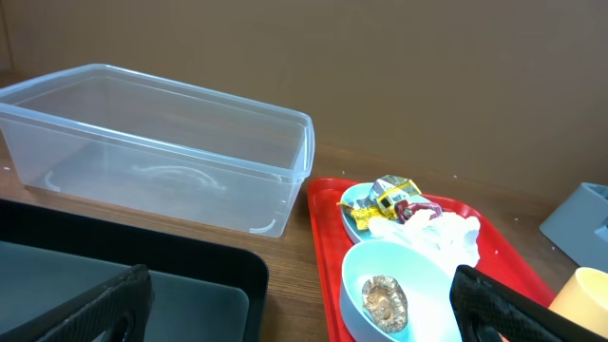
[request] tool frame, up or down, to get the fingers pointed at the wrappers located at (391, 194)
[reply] Down.
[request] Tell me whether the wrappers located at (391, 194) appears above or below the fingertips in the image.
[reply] Above.
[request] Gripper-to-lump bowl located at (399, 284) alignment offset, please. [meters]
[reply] 0.090 meters right / 0.151 meters down.
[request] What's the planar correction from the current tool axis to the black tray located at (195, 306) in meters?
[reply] 0.091 meters left / 0.143 meters down.
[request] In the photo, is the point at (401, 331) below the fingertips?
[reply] Yes.
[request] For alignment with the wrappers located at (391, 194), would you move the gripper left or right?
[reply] Right.
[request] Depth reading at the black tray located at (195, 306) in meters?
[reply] 0.258 meters.
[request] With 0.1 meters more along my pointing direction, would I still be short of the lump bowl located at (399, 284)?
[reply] Yes.
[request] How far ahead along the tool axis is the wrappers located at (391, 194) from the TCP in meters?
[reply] 0.289 meters.
